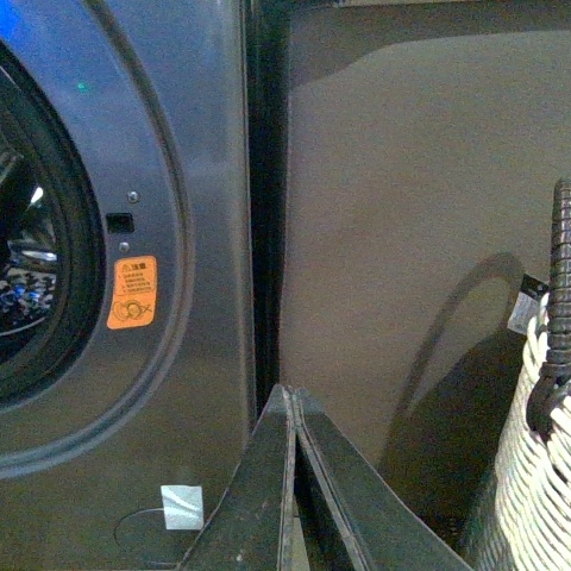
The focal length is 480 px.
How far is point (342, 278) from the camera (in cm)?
37.3
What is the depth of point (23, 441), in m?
0.44
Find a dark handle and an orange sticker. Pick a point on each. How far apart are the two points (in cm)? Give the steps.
Dark handle: at (565, 297), depth ≈ 22.2 cm
Orange sticker: at (132, 293), depth ≈ 35.6 cm
Gap in the image plane ≈ 23.4 cm
Depth gap = 35.6 - 22.2 = 13.4 cm
Straight-line distance = √(gap in the image plane² + depth gap²) = √(23.4² + 13.4²) = 27.0 cm
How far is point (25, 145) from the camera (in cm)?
30.4
